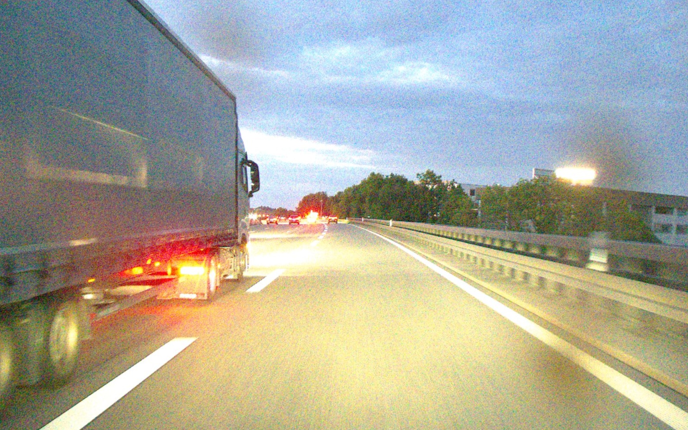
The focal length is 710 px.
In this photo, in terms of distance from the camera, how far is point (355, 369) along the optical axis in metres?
7.00

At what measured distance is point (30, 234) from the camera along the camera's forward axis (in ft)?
18.3

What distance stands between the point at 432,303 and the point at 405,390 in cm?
604

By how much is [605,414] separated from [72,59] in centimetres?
541

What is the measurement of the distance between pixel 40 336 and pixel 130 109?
3135 mm

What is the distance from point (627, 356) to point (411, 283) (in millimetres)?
8381

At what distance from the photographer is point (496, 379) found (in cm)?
647

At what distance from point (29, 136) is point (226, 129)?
901cm

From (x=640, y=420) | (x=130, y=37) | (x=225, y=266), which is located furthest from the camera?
(x=225, y=266)

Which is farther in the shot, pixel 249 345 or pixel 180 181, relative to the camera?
pixel 180 181

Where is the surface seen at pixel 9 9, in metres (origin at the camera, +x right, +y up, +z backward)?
(-2.49, 1.46, -5.41)

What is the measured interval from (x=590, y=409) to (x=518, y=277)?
10.8 metres

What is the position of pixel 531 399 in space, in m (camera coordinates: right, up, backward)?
(1.54, -1.45, -5.77)

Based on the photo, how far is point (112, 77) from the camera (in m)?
7.56

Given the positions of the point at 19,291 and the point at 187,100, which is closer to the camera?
the point at 19,291

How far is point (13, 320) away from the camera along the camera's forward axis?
222 inches

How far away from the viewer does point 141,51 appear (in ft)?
28.6

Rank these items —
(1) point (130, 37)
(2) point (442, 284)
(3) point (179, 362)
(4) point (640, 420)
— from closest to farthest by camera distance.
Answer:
(4) point (640, 420) < (3) point (179, 362) < (1) point (130, 37) < (2) point (442, 284)

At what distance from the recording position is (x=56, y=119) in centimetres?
620

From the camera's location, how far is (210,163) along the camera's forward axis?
12646mm

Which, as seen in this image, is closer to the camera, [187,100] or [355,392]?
[355,392]

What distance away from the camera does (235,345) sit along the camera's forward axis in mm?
8309

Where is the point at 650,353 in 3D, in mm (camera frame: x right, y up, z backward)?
(3105, -1343, -7044)
